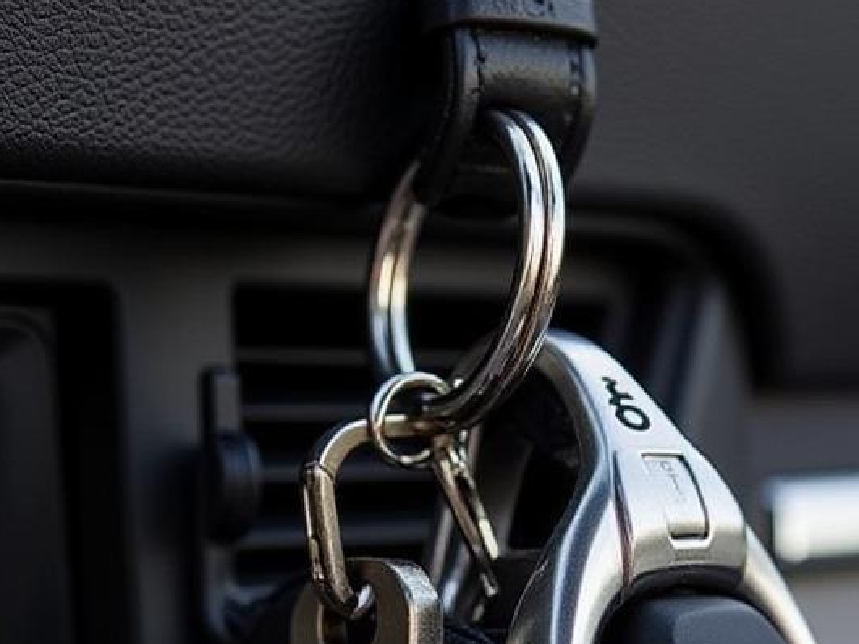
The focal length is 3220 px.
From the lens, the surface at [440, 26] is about 30cm away.
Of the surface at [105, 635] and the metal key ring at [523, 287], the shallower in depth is the metal key ring at [523, 287].
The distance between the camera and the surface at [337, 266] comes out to 34cm.
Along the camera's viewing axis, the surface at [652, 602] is 28cm out.
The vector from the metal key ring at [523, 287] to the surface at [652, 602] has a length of 3cm.
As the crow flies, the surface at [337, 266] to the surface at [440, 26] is 4cm.
